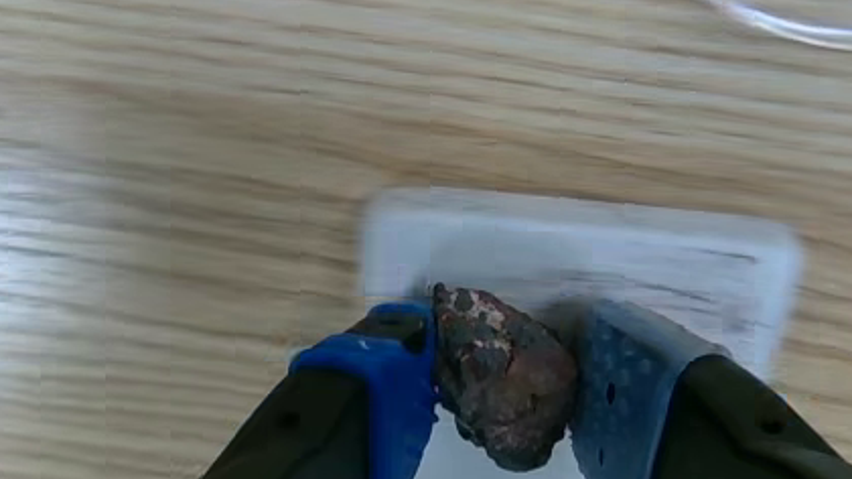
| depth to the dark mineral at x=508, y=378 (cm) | 13 |
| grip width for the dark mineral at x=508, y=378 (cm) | 2 |
